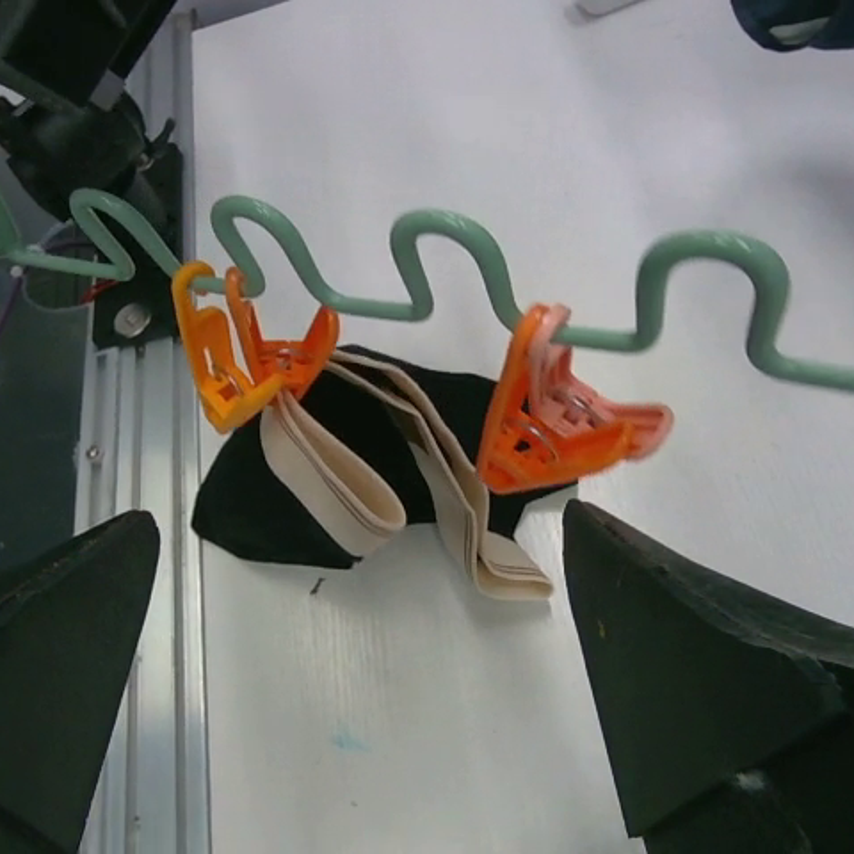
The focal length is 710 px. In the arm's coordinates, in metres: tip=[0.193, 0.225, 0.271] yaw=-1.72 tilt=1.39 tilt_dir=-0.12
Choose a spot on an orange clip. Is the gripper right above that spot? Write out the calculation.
Orange clip: pixel (233, 399)
Going straight down, the gripper lands at: (464, 700)
Offset right in the picture ≈ -0.045 m
Offset up in the picture ≈ 0.054 m
Picture right, in the arm's axes = (cos(yaw), sin(yaw)) = (cos(-1.72), sin(-1.72)) = (-0.149, -0.989)
Picture up, in the arm's axes = (-sin(yaw), cos(yaw)) = (0.989, -0.149)
Move = offset right × picture right + offset up × picture up = -0.045 × (-0.149, -0.989) + 0.054 × (0.989, -0.149) = (0.060, 0.036) m
New position = tip + move = (0.193, 0.225) + (0.060, 0.036) = (0.253, 0.261) m
Distance to move = √(0.060² + 0.036²) = 0.070 m
Lined up (within 0.02 m)? 0.070 ≥ 0.02, so no
